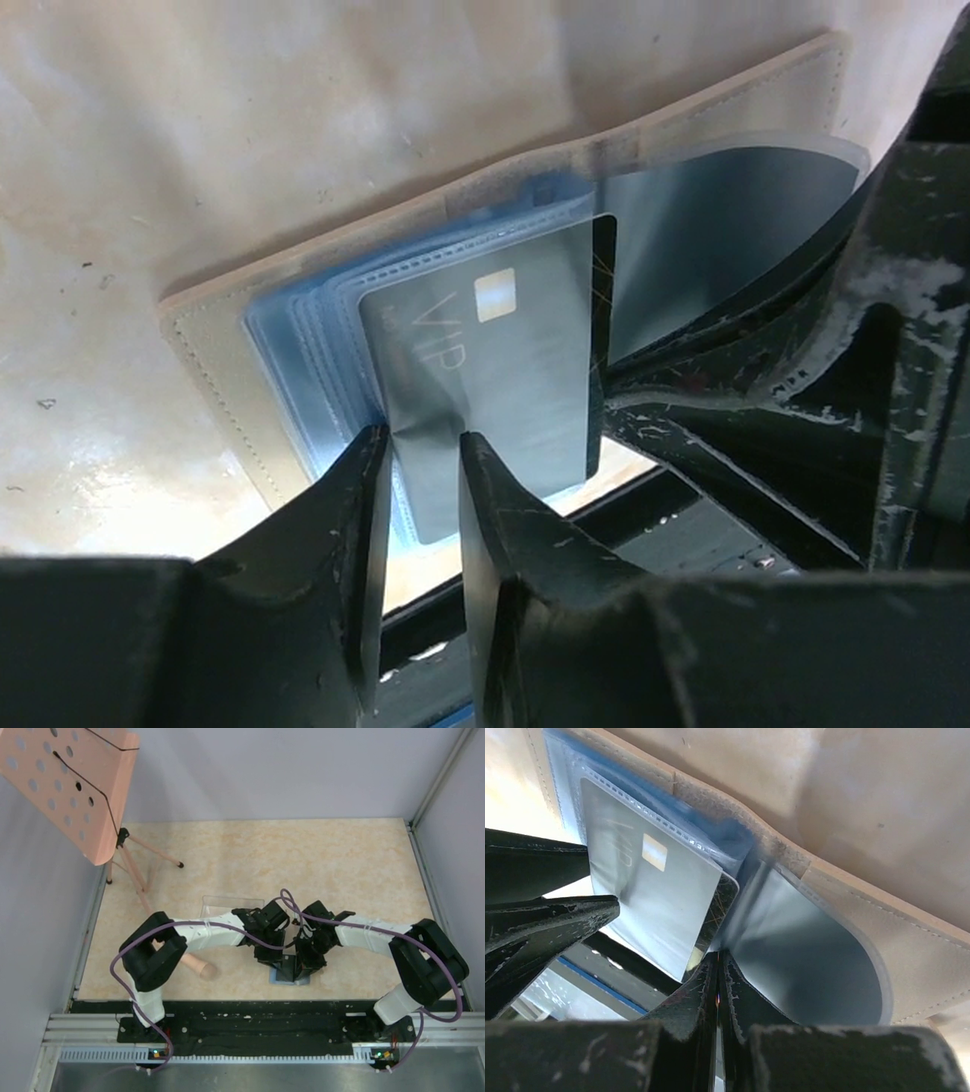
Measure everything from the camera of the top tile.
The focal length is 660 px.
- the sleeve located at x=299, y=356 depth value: 13.5 centimeters.
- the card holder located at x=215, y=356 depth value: 13.2 centimeters.
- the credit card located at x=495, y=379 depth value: 14.7 centimeters.
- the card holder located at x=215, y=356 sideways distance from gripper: 4.2 centimeters to the left.
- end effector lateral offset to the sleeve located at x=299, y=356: 2.5 centimeters to the left.
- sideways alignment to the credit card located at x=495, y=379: 1.6 centimeters to the right.
